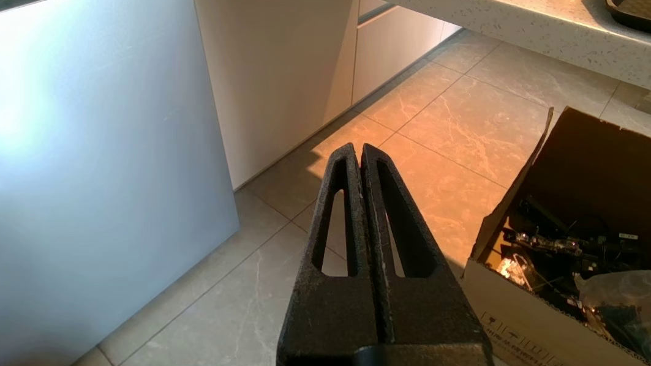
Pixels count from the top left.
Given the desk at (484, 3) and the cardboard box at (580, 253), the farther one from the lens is the cardboard box.
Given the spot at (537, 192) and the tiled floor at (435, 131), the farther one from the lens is the tiled floor at (435, 131).
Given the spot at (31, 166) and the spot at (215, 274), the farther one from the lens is the spot at (215, 274).
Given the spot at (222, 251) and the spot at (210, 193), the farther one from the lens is the spot at (222, 251).
